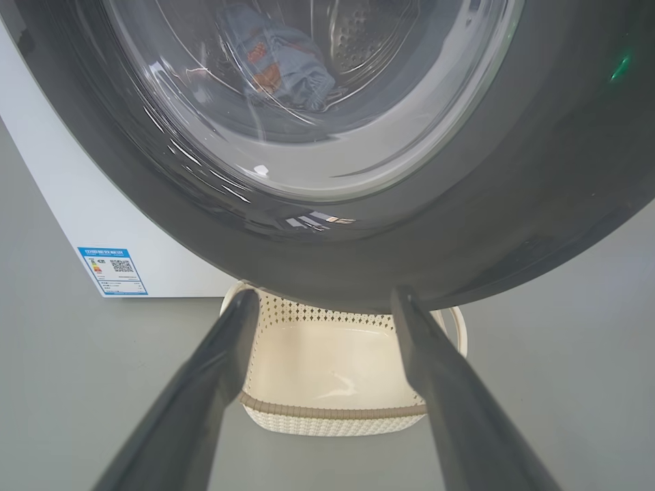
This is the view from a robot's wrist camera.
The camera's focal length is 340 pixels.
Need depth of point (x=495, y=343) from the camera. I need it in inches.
21.5
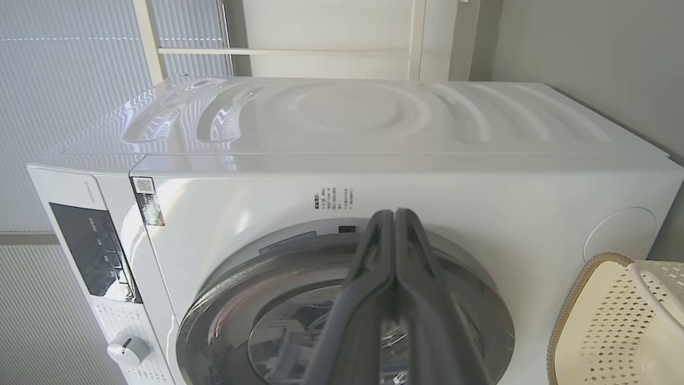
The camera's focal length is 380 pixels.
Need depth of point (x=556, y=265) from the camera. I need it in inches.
18.6
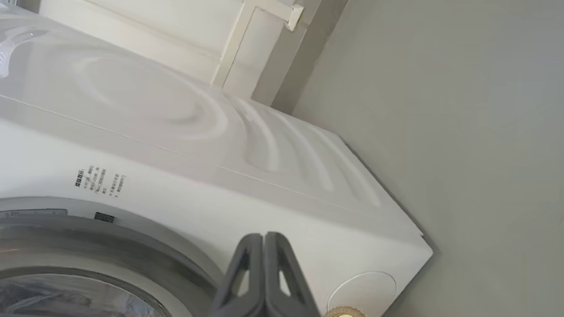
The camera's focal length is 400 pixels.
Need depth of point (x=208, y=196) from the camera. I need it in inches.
16.2
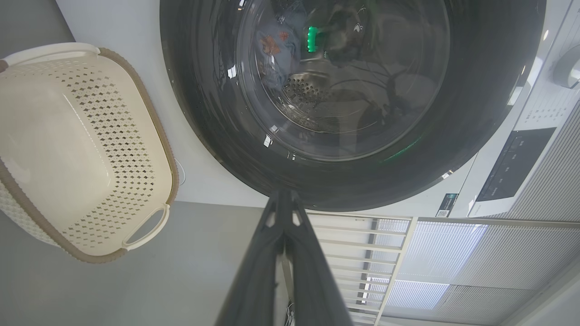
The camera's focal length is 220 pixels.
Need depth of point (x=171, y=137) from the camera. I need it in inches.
16.9
